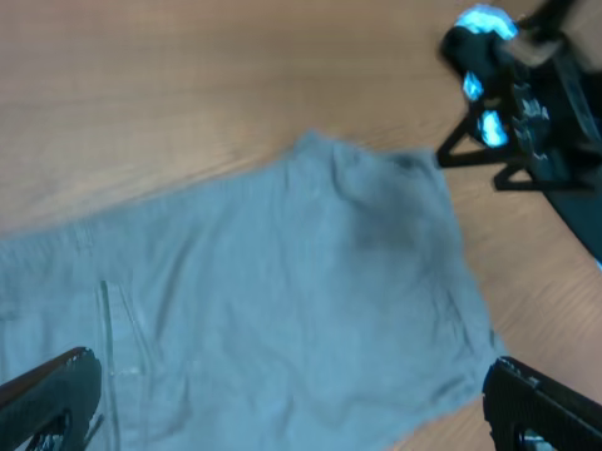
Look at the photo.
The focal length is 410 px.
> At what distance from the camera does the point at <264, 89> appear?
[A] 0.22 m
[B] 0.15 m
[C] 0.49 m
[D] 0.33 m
C
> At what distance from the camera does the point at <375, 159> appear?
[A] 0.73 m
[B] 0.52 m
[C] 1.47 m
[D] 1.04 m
B
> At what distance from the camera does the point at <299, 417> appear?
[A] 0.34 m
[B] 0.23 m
A
